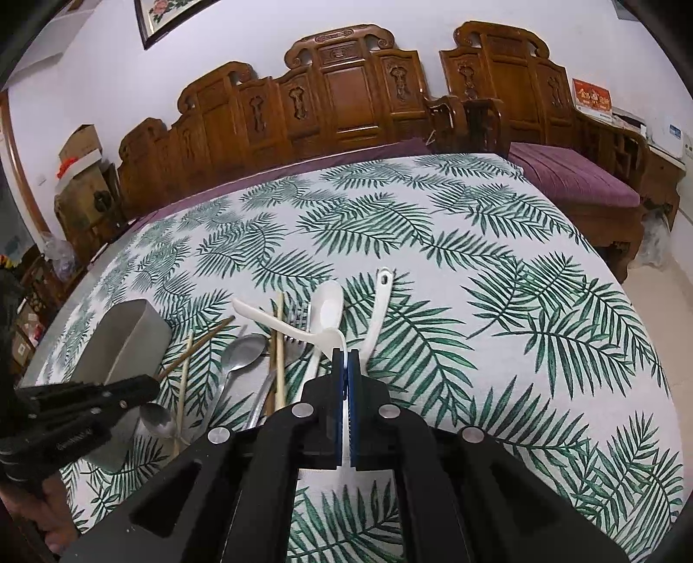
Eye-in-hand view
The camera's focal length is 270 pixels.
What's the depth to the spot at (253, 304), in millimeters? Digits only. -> 291
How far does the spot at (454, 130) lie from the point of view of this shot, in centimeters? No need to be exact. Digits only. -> 55
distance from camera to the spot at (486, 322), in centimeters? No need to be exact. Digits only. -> 21
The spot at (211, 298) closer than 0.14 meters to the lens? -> no
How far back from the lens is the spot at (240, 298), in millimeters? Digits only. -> 304
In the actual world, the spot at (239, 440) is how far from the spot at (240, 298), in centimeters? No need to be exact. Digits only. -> 26
